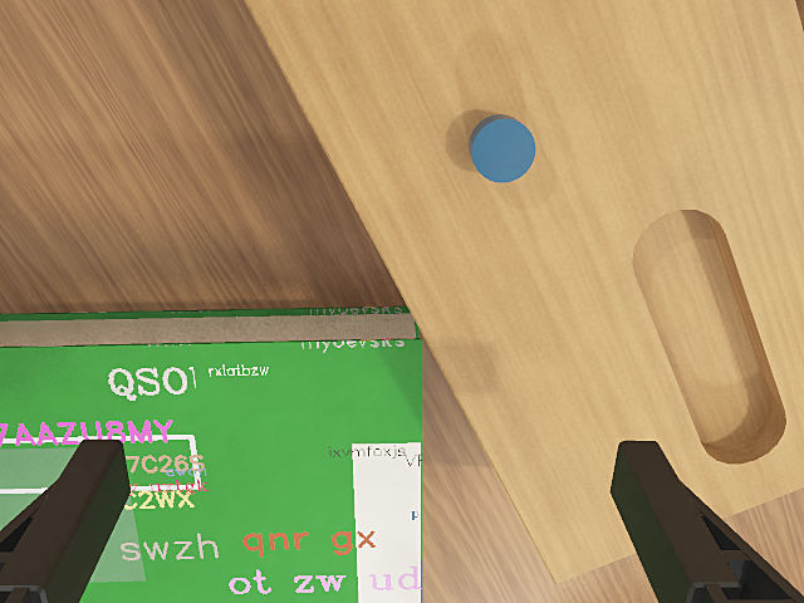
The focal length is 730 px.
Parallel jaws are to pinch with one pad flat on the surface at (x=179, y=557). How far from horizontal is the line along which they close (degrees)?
90 deg
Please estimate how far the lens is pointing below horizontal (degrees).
68 deg
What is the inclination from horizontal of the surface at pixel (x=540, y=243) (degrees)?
0 deg
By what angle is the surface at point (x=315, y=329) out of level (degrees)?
90 deg
